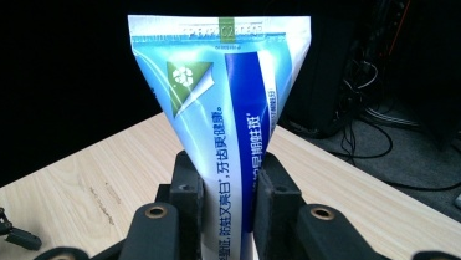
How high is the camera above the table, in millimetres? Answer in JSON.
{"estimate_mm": 313}
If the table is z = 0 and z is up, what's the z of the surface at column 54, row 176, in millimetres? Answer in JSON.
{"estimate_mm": 0}
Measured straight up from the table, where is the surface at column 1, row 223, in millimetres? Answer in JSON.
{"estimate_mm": 51}
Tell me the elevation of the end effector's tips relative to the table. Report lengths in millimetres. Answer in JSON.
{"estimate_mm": 234}
